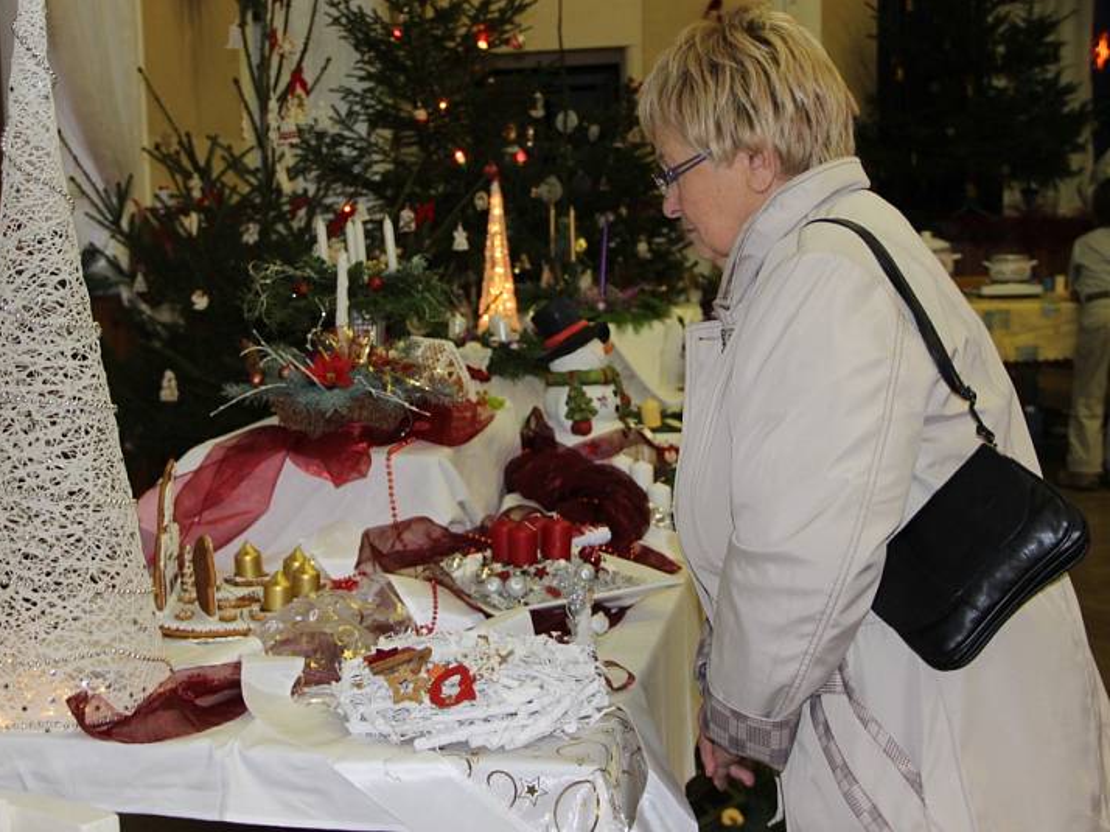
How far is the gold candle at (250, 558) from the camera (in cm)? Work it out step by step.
Opposite edges: (247, 541), (247, 580)
True size: about 6.7 cm
Size in the image = 580 - 541 = 39 px
Focal length: about 1420 px
Depth = focal length * true size / size in the image = 1420 * 6.7 / 39 = 243.9 cm
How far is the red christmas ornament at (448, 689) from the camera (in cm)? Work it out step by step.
Opposite edges: (427, 691), (475, 690)
True size: about 6.0 cm
Size in the image = sqrt((475 - 427)^2 + (691 - 690)^2) = 48 px
Depth = focal length * true size / size in the image = 1420 * 6.0 / 48 = 177.5 cm
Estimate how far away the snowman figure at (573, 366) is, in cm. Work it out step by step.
Opposite edges: (565, 297), (583, 449)
True size: about 39.4 cm
Size in the image = sqrt((583 - 565)^2 + (449 - 297)^2) = 153 px
Depth = focal length * true size / size in the image = 1420 * 39.4 / 153 = 365.7 cm
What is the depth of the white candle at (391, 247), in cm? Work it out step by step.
Opposite edges: (386, 216), (394, 271)
True size: about 12.7 cm
Size in the image = sqrt((394 - 386)^2 + (271 - 216)^2) = 56 px
Depth = focal length * true size / size in the image = 1420 * 12.7 / 56 = 322.0 cm
